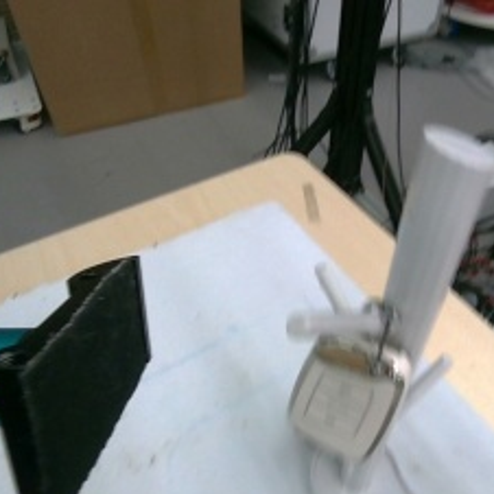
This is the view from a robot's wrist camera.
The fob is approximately four centimetres in width.
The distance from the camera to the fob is eighteen centimetres.
